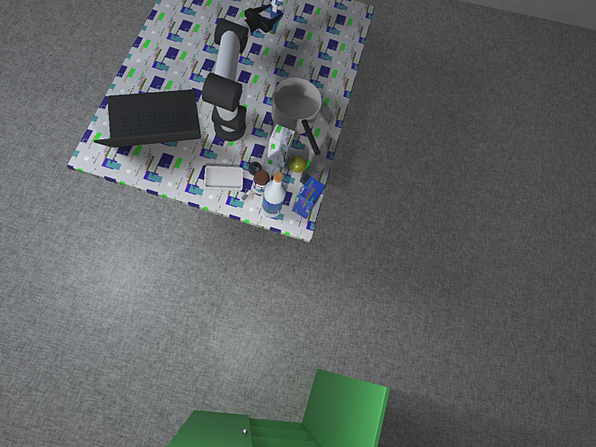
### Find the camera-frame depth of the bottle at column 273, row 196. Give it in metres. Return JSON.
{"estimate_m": 1.29}

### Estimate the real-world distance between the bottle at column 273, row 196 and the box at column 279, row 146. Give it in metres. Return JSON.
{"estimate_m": 0.22}

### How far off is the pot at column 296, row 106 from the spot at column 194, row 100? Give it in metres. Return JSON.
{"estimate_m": 0.44}

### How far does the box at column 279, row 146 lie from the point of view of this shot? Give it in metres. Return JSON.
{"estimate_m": 1.40}

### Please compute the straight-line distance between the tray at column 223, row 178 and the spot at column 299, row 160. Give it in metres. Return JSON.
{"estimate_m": 0.31}

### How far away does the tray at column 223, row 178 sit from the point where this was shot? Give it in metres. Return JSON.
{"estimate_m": 1.50}

